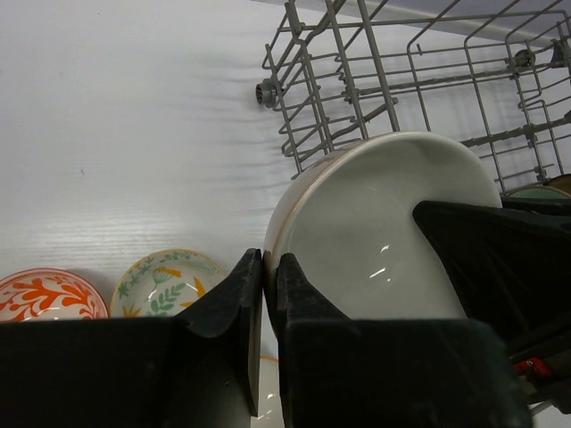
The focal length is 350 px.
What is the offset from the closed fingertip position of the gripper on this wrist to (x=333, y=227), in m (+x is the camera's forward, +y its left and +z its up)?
(0.033, -0.029, 0.011)

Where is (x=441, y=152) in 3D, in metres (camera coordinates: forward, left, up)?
(0.150, -0.066, 0.028)

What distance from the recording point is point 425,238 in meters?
0.191

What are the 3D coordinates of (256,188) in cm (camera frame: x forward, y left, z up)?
(44.0, 4.0, 3.8)

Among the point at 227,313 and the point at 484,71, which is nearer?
the point at 227,313

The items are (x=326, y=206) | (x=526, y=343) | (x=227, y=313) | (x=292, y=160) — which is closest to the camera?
(x=227, y=313)

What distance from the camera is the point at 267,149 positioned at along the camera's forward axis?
0.450 metres

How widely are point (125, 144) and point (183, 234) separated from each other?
12.2cm

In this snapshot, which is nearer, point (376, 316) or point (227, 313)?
point (227, 313)

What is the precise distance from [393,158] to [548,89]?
2.043 feet

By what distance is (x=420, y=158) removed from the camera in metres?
0.157

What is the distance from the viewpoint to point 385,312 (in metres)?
0.189

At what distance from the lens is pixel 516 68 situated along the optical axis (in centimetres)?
55.4

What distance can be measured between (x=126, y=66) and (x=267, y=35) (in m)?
0.186

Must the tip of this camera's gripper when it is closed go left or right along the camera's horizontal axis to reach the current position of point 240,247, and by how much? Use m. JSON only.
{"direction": "left", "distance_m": 0.052}

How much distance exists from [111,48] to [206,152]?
0.161 metres

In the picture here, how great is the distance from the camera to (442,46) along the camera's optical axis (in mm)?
537

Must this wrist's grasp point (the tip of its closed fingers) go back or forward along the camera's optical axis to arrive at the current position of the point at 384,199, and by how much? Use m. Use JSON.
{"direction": "forward", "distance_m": 0.034}

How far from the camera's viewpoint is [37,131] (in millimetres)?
375

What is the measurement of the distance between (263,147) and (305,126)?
66 mm

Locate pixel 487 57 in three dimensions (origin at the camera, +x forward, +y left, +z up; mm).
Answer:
(558, -323, 261)

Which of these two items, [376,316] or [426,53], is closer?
[376,316]

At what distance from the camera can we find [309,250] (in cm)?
18.1

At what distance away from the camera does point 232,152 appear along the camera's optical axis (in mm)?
436

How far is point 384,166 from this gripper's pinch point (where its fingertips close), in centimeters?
6.8

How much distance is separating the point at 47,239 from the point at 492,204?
40.8 centimetres

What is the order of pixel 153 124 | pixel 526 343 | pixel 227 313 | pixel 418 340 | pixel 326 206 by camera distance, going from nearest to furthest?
pixel 418 340 → pixel 227 313 → pixel 526 343 → pixel 326 206 → pixel 153 124
